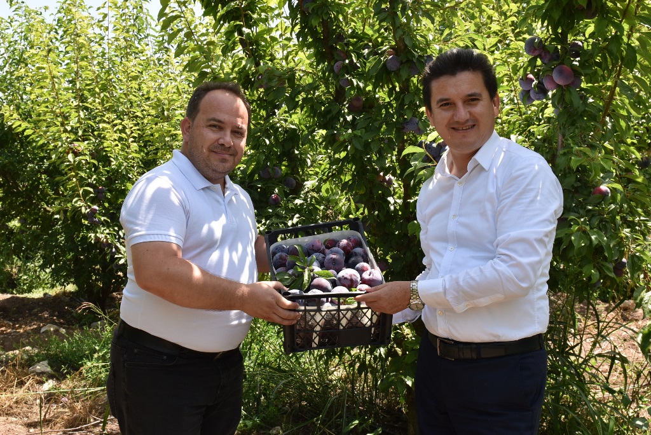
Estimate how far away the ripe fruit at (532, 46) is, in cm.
198.0
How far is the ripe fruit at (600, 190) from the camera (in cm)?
190.0
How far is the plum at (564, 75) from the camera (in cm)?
193.0
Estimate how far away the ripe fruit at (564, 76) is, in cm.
193.0
